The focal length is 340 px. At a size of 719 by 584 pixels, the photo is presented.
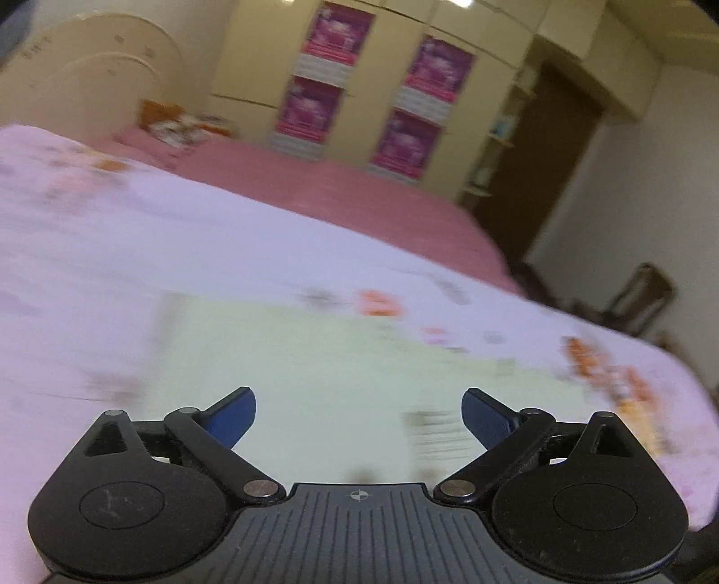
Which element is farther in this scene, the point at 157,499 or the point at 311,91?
the point at 311,91

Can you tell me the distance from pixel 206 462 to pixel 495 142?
3.06 metres

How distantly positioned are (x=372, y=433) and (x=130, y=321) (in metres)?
0.19

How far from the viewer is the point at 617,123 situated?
6.973 ft

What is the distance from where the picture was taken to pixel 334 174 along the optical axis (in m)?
1.57

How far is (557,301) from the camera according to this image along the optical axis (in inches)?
110.01

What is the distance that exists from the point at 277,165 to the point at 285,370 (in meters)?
1.56

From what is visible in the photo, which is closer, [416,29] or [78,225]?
[78,225]

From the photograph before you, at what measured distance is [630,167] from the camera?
6.625ft

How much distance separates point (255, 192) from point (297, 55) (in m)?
1.41

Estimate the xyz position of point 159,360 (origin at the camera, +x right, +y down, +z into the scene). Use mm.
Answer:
(-137, 33, 197)

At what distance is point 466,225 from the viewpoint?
1.73m

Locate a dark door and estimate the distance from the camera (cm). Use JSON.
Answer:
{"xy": [548, 157], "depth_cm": 254.7}

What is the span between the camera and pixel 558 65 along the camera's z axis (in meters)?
1.90

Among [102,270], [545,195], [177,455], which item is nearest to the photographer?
[177,455]

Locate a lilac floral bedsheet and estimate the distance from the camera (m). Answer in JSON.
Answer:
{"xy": [135, 252], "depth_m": 0.259}

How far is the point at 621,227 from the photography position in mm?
2123

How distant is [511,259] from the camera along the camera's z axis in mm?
3196

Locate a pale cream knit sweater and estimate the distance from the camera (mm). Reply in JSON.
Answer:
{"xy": [337, 360], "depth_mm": 260}

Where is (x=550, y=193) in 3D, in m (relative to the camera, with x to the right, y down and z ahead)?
(1.854, -1.154, 2.770)

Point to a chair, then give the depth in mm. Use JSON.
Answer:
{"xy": [638, 292], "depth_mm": 1798}
